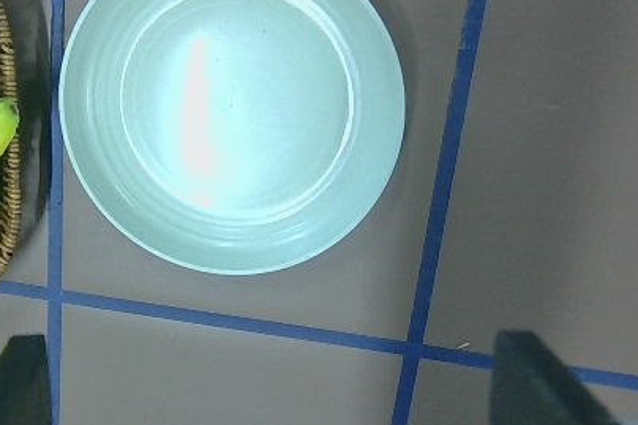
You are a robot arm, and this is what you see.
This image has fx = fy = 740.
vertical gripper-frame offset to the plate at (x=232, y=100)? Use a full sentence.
In the end effector frame, the vertical misalignment between the approach axis and the plate at (x=232, y=100) is 21 mm up.
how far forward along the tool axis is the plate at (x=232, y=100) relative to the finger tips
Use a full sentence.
Along the gripper's pointing direction, the plate at (x=232, y=100) lies ahead of the fingertips by 282 mm.
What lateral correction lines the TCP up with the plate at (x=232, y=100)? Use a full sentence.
The left/right displacement of the plate at (x=232, y=100) relative to the tool tip is 8 mm to the left.
